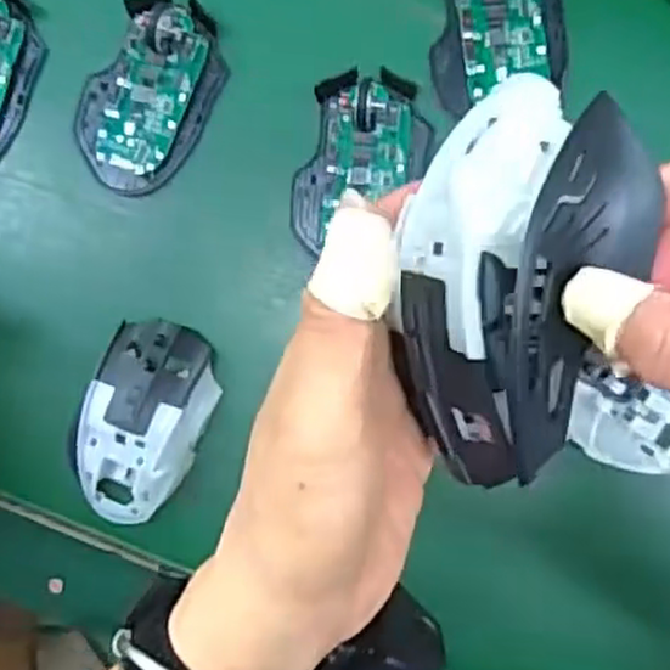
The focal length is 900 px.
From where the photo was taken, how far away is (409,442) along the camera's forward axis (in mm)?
286

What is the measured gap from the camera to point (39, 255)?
53.2cm

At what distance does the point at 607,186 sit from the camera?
0.229 metres

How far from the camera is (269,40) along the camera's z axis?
506 mm

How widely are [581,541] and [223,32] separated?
1.180 ft

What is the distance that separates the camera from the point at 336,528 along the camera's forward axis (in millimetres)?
225

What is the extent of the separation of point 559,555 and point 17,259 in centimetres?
36.3

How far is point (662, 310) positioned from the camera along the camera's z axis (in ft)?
0.701

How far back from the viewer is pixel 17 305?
53.4 centimetres

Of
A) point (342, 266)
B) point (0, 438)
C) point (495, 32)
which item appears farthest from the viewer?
point (0, 438)

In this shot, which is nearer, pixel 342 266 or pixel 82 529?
pixel 342 266

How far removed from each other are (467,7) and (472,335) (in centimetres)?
32.0

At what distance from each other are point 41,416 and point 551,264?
0.398 m

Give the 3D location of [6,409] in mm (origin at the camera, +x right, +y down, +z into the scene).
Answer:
(-199, 45, 545)

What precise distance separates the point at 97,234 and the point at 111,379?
3.69 inches

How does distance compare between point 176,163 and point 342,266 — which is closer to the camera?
point 342,266

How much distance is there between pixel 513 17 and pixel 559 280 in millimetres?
317

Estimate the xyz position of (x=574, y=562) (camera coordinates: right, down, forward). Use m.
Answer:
(0.137, 0.130, 0.523)

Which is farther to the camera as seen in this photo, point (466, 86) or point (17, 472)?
point (17, 472)

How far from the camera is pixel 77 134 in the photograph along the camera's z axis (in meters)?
0.533

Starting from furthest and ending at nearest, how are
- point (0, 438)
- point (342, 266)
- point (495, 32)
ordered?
point (0, 438) > point (495, 32) > point (342, 266)

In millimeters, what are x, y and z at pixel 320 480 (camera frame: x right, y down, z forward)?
(-4, 36, 221)

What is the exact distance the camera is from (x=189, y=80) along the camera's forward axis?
0.519m
